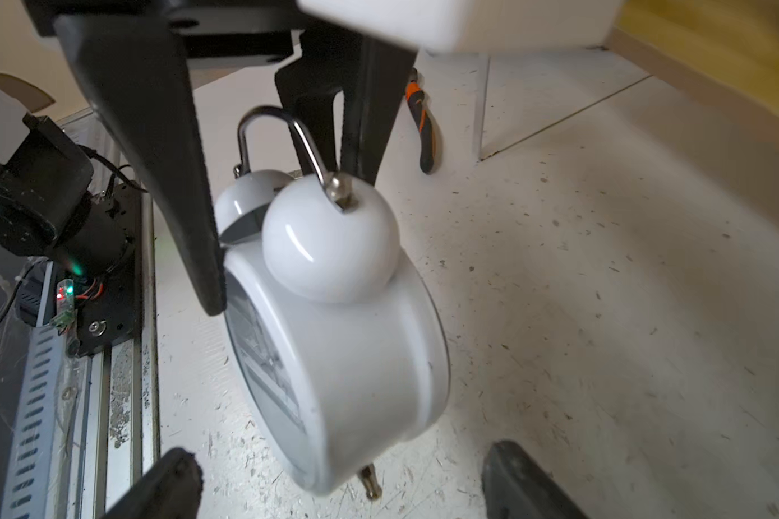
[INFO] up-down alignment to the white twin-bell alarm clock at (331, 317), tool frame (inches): up 1.2
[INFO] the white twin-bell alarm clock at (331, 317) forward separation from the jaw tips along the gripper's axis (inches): 0.7
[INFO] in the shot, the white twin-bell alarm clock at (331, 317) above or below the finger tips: above
